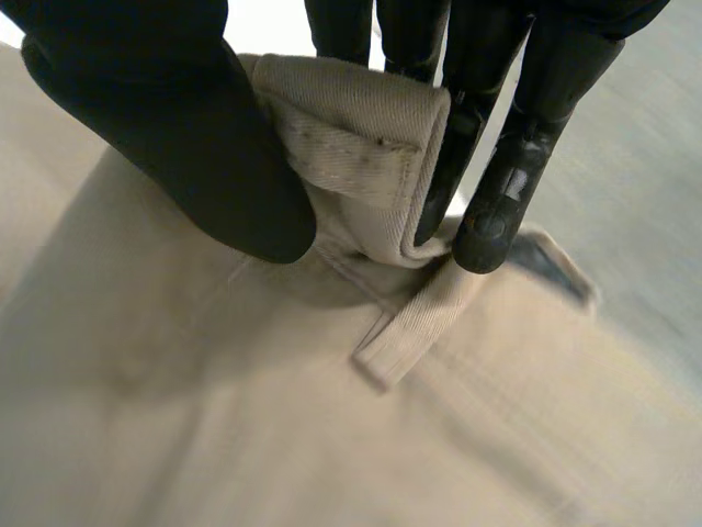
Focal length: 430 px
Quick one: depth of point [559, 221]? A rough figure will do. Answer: 63 centimeters
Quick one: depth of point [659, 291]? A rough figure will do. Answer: 53 centimeters
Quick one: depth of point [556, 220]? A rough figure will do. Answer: 63 centimeters
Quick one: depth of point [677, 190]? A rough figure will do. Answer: 54 centimeters
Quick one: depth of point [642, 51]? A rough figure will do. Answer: 59 centimeters
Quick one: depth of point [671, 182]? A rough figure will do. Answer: 54 centimeters
